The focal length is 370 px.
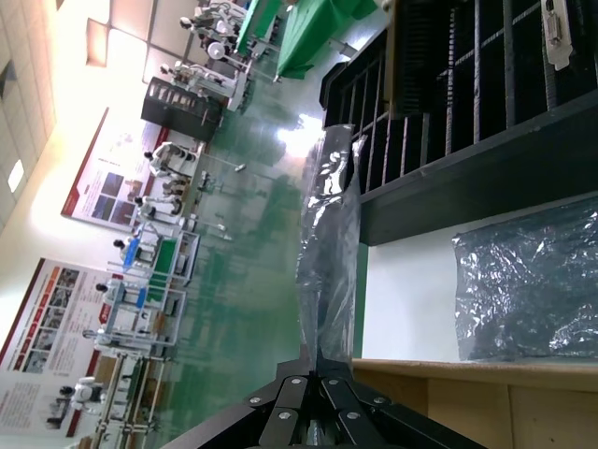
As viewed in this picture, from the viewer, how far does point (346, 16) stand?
1587 millimetres

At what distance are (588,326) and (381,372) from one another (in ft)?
0.762

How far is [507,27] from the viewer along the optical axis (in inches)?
15.81

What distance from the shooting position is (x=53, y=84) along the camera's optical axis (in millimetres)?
6331

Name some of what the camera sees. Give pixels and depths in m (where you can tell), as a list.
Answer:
- packaging (329, 253)
- black container (439, 178): 0.414 m

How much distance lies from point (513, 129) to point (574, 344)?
0.220 m

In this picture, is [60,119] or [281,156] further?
[60,119]

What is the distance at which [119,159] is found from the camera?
7109mm

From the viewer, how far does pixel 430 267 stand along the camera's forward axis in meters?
0.563

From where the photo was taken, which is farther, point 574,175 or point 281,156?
point 281,156

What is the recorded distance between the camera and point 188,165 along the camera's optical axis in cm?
471.3

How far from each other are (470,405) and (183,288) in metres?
6.347

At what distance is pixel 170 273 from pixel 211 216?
117.6cm

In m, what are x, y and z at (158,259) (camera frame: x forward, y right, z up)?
(6.133, -2.314, -0.618)

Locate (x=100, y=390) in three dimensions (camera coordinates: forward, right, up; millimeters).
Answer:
(5731, -3096, -2649)

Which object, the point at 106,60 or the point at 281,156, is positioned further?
the point at 106,60

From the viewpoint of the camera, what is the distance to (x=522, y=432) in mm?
380

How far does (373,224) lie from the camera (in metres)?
0.584
